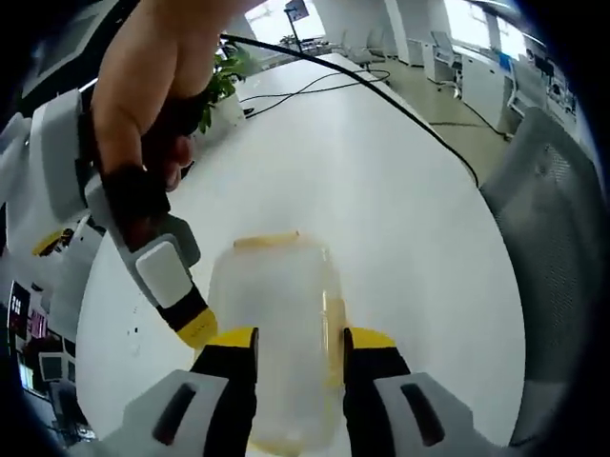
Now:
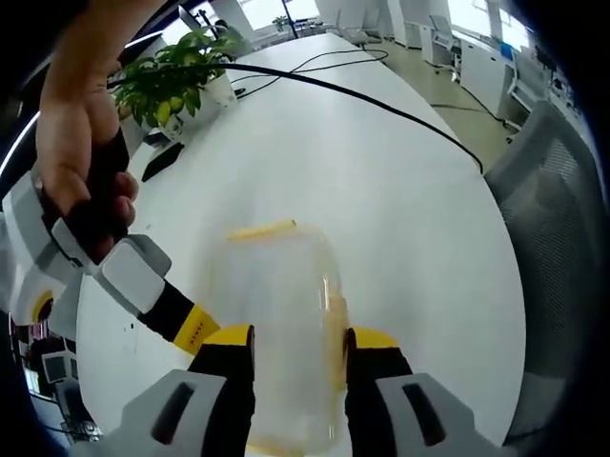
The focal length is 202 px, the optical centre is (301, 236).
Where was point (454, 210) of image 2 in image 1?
[450, 219]
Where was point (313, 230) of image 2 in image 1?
[315, 240]
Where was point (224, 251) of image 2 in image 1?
[230, 259]
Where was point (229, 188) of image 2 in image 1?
[237, 201]
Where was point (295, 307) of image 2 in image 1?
[297, 311]
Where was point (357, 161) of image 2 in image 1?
[358, 176]
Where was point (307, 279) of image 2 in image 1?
[308, 285]
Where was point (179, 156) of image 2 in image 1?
[189, 172]
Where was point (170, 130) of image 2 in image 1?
hidden
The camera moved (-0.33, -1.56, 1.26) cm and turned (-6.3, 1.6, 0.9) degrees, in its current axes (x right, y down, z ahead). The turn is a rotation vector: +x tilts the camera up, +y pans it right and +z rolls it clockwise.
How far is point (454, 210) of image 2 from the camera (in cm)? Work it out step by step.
Match in image 1: (450, 219)
Lens distortion: too large to triangulate
Depth by eye ≈ 18.5 cm
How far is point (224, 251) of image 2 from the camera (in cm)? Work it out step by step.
Match in image 1: (230, 259)
Lens distortion: small
Without the rotation = (230, 259) rotated by (6.3, -1.6, -0.9) degrees = (224, 238)
Disparity in y = 238 - 251 = -13 px
Pixels from centre = 238 - 236 = 2 px
Depth = (focal length × move down - pixels from centre × move ahead) / disparity = (202 × (-1.56) - 2 × 1.26) / (-13) = (-315.12 - 2.52) / (-13) = -317.64 / (-13) = 24.4 cm
